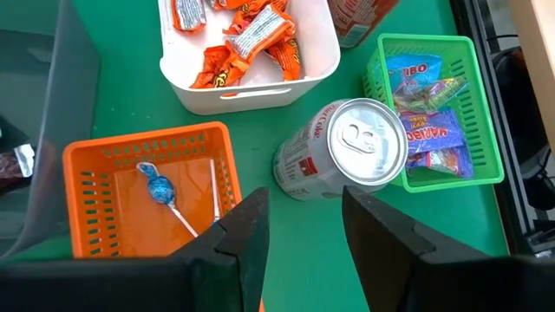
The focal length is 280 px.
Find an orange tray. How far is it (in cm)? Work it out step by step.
Pixel: (87, 169)
Opposite edges: (67, 206), (237, 182)
Size in pixels = √((237 − 67)² + (206 − 182)²) = 172 px
Real size ≈ 11.3 cm
Depth = focal length × real size ÷ size in pixels = 280 × 11.3 ÷ 172 = 18.4 cm
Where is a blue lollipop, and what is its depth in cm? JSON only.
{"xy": [161, 191], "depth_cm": 23.2}
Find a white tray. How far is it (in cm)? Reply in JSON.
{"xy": [261, 76], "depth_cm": 28.5}
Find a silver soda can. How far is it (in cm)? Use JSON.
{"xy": [342, 160], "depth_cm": 16.2}
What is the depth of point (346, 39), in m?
0.295
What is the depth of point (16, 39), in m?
0.245
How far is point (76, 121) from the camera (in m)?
0.213
